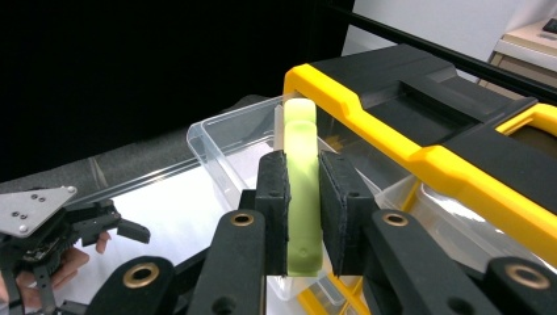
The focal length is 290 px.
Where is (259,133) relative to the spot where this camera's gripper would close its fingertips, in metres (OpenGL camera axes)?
(-0.025, 0.030, -0.138)

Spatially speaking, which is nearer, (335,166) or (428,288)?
(428,288)

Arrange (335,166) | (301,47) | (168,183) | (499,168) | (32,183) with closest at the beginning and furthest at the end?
(335,166)
(499,168)
(168,183)
(32,183)
(301,47)

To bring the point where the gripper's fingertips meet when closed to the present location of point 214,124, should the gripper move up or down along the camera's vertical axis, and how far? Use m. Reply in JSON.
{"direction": "up", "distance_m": 0.034}

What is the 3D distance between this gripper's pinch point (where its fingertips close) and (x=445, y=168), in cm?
9.5

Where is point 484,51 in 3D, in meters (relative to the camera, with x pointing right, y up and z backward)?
(0.845, 0.436, -1.155)

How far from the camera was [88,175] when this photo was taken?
1344 millimetres

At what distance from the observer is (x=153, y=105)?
56.31 inches

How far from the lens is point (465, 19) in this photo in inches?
46.28

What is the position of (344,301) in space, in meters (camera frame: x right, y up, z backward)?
(0.072, -0.153, -0.302)

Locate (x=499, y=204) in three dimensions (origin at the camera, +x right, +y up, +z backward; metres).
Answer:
(0.112, -0.023, -0.142)

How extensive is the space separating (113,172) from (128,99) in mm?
361

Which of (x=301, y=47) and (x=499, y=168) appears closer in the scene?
(x=499, y=168)

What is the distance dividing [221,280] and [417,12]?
161.6 centimetres

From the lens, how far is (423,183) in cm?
18.1

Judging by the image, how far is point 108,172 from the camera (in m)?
1.368

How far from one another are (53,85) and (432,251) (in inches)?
56.33

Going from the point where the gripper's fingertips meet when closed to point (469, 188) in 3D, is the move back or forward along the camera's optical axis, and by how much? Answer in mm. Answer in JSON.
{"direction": "forward", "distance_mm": 39}

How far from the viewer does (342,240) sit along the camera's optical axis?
0.249 feet

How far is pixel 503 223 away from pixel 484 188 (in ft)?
0.063

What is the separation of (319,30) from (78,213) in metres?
1.547

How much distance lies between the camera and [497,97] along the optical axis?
23.9 centimetres

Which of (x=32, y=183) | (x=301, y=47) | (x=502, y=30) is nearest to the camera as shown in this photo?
(x=502, y=30)

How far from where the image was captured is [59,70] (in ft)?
3.597

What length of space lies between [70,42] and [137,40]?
23.9cm

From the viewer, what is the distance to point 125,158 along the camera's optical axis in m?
1.454

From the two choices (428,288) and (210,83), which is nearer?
(428,288)
